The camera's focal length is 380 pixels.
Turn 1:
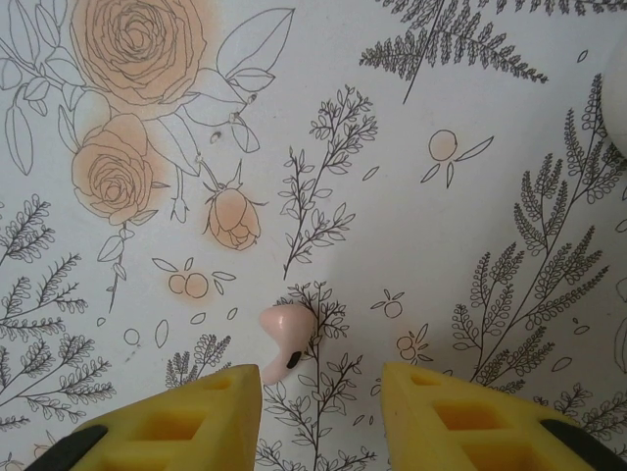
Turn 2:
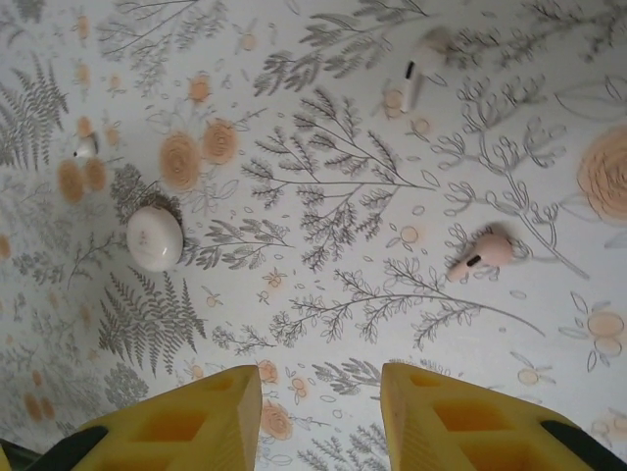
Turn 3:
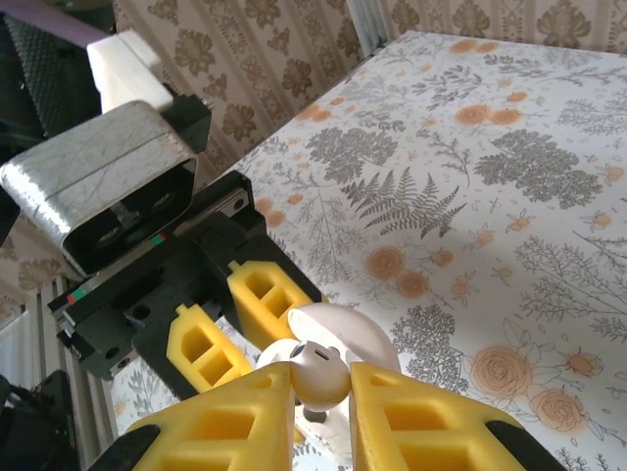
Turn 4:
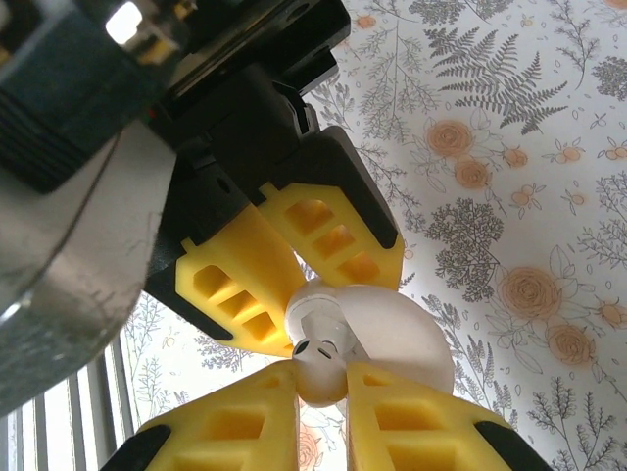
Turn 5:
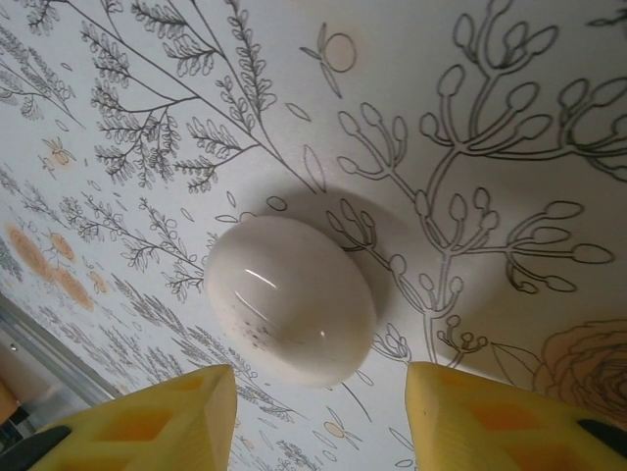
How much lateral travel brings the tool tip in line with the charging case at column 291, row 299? Left 0.7 cm.
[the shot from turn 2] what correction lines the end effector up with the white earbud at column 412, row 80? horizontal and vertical Right 4.4 cm, up 6.2 cm.
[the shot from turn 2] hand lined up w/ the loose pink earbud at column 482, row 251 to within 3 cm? No.
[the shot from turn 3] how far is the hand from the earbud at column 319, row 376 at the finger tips 0.8 cm.
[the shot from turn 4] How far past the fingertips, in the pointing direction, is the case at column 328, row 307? 1.9 cm.
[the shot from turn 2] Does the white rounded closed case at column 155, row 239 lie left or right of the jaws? Left.
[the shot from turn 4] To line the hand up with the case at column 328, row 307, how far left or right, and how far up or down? Right 0.2 cm, up 0.8 cm.
